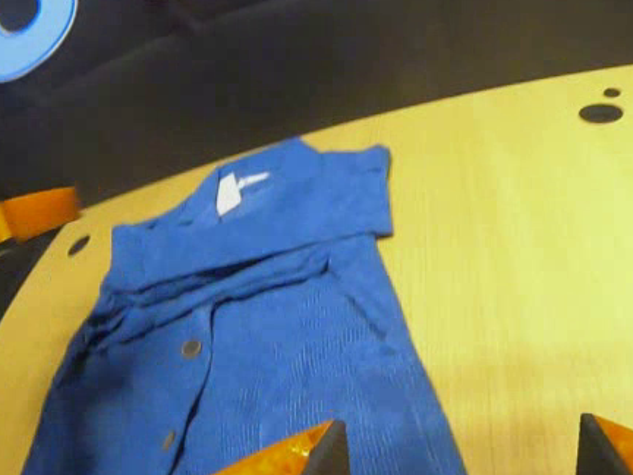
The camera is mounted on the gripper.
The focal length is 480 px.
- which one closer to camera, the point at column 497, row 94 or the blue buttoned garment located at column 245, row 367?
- the blue buttoned garment located at column 245, row 367
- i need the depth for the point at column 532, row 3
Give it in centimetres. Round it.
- 50 cm
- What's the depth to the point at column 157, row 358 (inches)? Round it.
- 16 in
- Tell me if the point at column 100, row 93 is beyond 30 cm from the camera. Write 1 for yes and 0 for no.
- 1
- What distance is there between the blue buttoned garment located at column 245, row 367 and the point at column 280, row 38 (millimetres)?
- 479 mm
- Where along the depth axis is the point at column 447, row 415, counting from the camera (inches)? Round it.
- 10 in
